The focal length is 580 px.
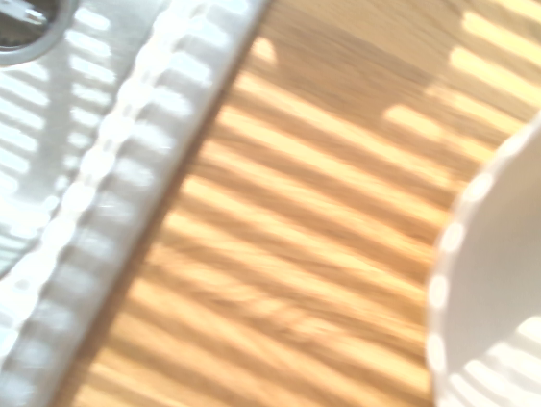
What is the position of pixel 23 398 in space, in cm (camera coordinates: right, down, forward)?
(-12.0, 9.5, 29.1)

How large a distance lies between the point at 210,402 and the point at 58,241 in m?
0.110

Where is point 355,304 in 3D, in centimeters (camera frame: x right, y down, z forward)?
(4.2, 5.1, 29.3)

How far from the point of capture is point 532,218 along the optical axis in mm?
277

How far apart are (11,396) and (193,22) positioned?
0.204 metres

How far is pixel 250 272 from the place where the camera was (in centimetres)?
29.2

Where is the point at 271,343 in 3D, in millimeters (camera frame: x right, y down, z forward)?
(1, 70, 293)

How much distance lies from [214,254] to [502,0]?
0.627 ft

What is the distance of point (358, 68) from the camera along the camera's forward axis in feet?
0.947

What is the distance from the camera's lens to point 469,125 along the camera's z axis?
0.952 feet

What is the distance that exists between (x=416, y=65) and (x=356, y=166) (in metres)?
0.058

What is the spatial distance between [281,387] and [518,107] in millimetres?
184

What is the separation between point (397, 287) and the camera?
0.961 ft

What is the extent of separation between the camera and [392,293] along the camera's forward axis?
0.961ft

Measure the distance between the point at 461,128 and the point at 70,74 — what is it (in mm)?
196

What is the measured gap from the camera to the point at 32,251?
0.295m

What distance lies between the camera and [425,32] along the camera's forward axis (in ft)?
0.946

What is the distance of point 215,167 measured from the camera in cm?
29.1
